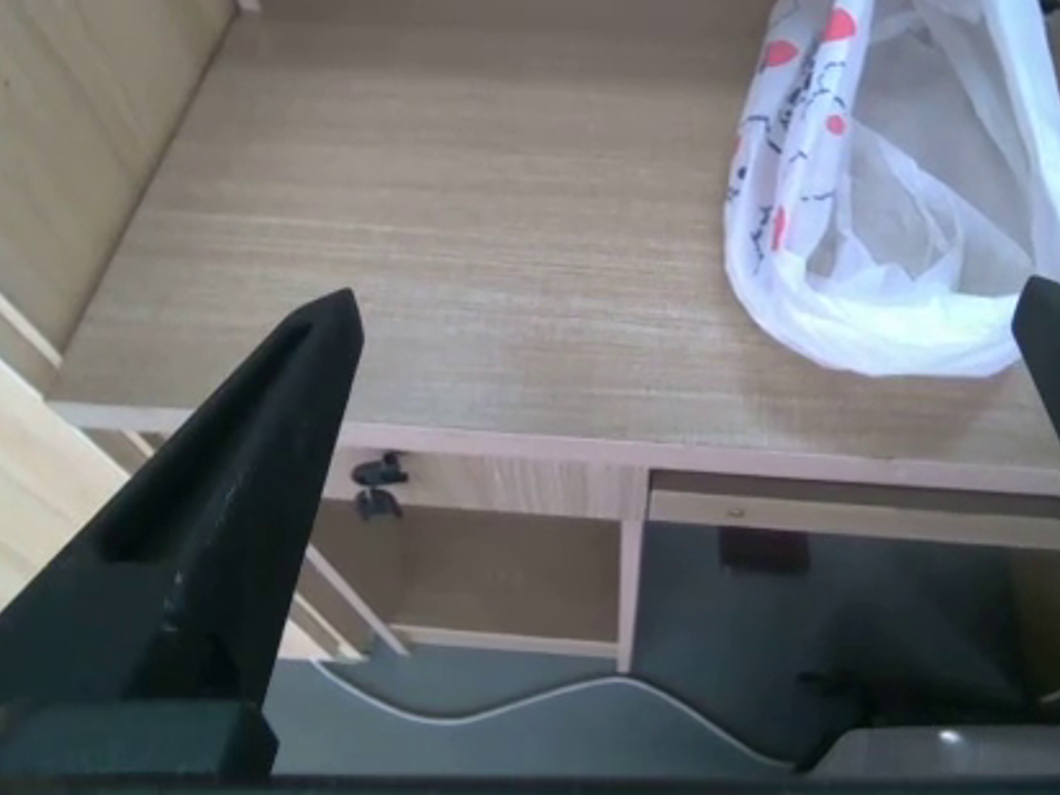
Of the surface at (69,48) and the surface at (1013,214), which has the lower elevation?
surface at (1013,214)

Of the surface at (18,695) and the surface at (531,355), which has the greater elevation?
surface at (18,695)

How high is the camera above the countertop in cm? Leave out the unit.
38.5

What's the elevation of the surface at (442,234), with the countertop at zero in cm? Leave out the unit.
0.0

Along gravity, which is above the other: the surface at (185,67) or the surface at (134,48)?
surface at (134,48)

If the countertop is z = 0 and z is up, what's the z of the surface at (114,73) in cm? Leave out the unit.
5.9

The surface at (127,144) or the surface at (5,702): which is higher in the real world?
surface at (5,702)

